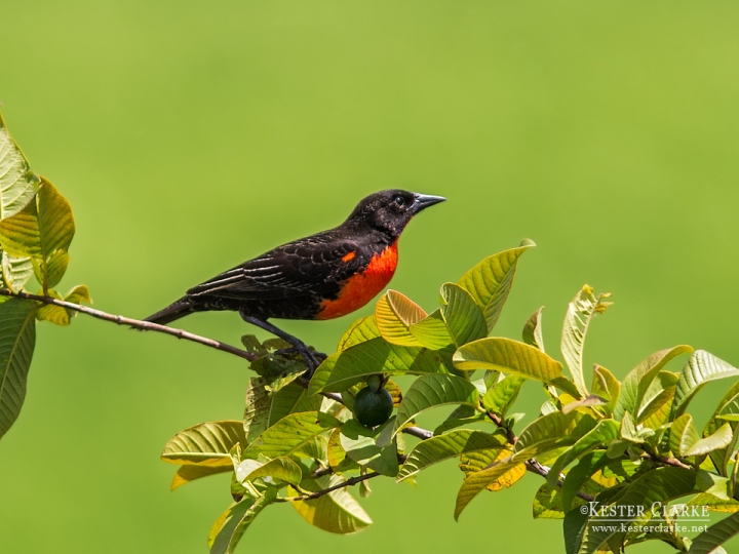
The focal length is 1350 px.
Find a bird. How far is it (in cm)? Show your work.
Location: (312, 271)
Edges: (144, 320), (445, 199)
Span in the image = √((445 - 144)² + (320 - 199)²) = 324 px
Actual span ≈ 17.5 cm
Depth = focal length × actual span / span in the image = 1350 × 17.5 / 324 = 72.9 cm
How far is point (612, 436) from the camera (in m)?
0.47
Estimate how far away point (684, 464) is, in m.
0.47
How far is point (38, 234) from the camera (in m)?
0.55
